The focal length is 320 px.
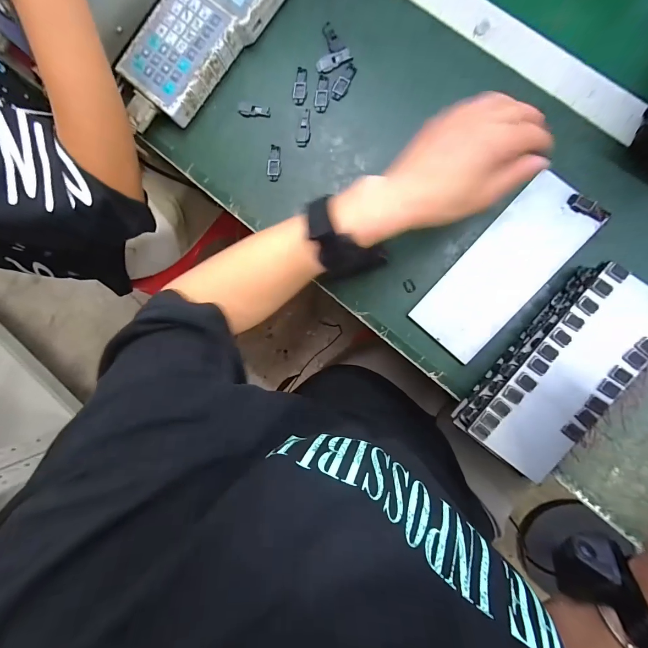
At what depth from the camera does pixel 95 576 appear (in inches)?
5.33

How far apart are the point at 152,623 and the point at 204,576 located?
2.5cm

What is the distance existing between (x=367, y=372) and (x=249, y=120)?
381mm

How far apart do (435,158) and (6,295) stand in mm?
1597

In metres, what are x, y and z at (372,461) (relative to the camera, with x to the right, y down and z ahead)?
(0.039, 0.111, 0.257)

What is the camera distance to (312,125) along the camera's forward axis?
0.365m

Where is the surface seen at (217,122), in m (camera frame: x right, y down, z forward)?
(-0.127, -0.241, 0.382)

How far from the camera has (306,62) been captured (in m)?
0.363

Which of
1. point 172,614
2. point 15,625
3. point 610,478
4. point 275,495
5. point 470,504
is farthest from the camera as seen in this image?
point 470,504

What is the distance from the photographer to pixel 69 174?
1.074ft

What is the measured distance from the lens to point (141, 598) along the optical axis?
0.138 m

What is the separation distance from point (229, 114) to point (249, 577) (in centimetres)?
44.2

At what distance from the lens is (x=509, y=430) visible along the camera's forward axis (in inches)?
12.04

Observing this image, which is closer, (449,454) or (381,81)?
(381,81)

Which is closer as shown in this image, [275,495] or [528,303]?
[275,495]

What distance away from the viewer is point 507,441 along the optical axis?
0.306 metres

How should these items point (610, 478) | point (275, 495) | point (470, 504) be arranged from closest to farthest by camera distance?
point (275, 495), point (610, 478), point (470, 504)

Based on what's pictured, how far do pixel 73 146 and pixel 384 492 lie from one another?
1.427 feet

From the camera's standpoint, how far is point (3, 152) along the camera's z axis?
296mm

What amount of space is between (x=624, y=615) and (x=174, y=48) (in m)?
0.677

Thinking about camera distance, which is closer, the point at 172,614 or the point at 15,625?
the point at 15,625

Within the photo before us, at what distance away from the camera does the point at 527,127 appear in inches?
9.52

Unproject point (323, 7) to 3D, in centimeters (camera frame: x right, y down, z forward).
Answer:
(0.0, -35.4, 35.7)
